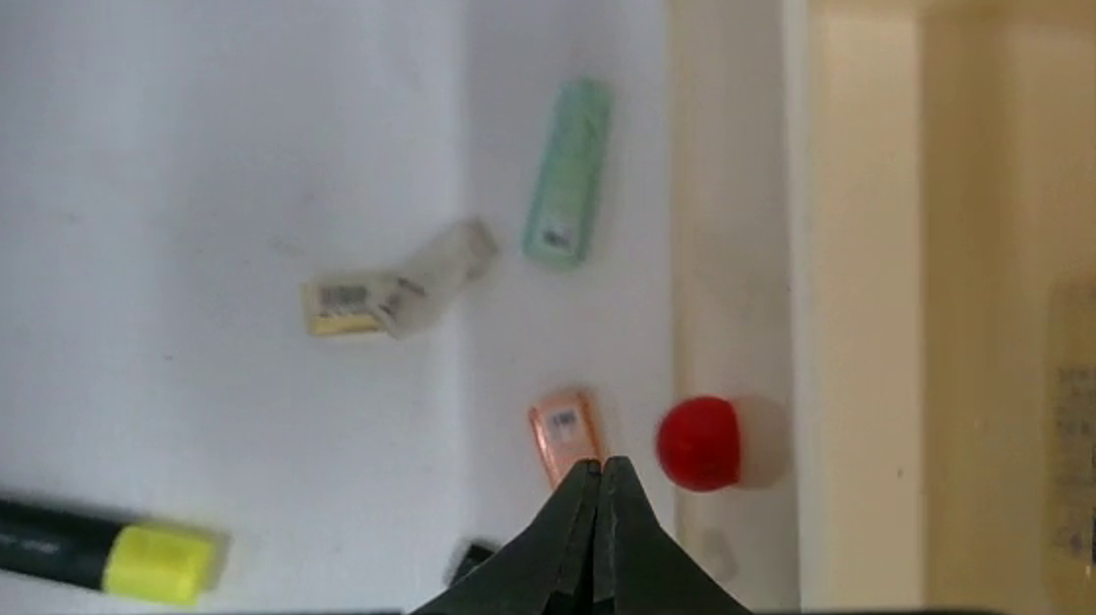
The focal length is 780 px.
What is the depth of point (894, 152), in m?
0.21
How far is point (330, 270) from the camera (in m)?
0.33
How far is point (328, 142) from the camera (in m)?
0.33
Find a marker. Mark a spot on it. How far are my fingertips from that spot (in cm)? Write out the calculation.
Where the fingertips would meet: pixel (605, 475), depth ≈ 14.9 cm
Marker: pixel (154, 560), depth ≈ 30.0 cm
Ahead = object depth - fingertip depth = 30.0 - 14.9 = 15.1 cm
Right of the fingertips ≈ -18.1 cm
Down from the fingertips ≈ 5.3 cm
Total distance = √(ahead² + right² + down²) = √(15.1² + (-18.1)² + 5.3²) = 24.2 cm
